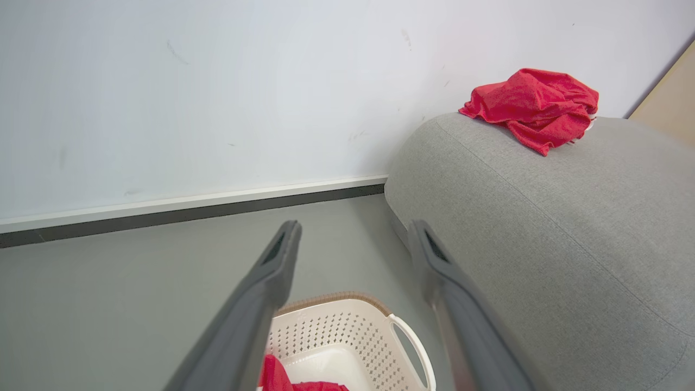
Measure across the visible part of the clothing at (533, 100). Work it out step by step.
True size ≈ 12.9 cm
Edges: (515, 136), (548, 71)
Apparent size = √((548 - 515)² + (136 - 71)²) = 73 px
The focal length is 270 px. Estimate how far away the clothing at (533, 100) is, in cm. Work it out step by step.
Distance from the camera = focal length × true size / apparent size = 270 × 12.9 / 73 = 47.7 cm
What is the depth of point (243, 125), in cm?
53.3
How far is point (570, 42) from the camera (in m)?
0.74
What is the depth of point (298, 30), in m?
0.46
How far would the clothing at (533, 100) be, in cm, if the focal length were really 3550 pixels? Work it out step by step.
Distance from the camera = focal length × true size / apparent size = 3550 × 12.9 / 73 = 627.3 cm
